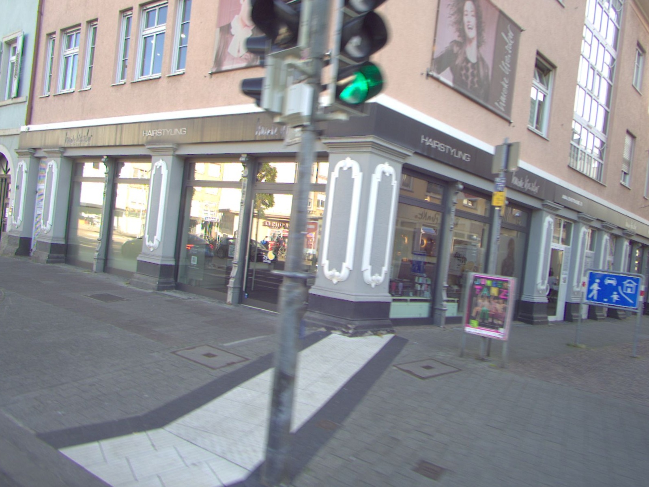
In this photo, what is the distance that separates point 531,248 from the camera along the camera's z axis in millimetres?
10653

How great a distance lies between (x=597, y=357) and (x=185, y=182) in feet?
30.1

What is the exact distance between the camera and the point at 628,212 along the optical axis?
1433cm

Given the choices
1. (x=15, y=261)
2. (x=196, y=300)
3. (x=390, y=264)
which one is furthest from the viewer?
(x=15, y=261)

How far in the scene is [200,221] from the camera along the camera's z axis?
9354 mm

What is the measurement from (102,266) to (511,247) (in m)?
10.9

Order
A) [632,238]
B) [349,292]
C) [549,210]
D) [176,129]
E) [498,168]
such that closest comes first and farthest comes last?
[498,168], [349,292], [176,129], [549,210], [632,238]

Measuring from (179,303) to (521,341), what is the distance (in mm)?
6713

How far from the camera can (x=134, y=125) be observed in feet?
33.1

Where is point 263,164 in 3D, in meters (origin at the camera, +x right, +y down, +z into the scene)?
(-1.30, -1.64, 8.75)

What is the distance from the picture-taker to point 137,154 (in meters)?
10.2

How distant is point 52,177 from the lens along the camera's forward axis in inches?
475

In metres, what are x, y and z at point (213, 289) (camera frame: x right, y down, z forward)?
(-2.84, 1.14, 10.44)

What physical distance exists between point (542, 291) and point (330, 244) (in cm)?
717

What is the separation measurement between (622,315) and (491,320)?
1254 centimetres

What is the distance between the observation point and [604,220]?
13.0 m

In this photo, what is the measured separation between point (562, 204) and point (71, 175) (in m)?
14.1

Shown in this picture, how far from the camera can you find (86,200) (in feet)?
39.0

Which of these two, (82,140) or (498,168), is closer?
(498,168)

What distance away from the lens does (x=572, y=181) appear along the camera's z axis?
37.8 feet

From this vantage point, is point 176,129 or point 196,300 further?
point 176,129

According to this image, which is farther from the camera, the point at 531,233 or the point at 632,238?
the point at 632,238

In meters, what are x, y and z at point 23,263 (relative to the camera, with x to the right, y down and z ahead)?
(-8.35, 0.55, 11.61)
